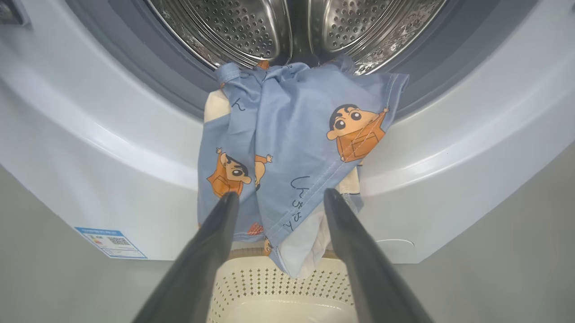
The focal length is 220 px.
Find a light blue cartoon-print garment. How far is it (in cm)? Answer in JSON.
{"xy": [300, 118], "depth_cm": 17.9}
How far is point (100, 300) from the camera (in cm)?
37.0
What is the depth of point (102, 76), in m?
0.173
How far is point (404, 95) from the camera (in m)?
0.190
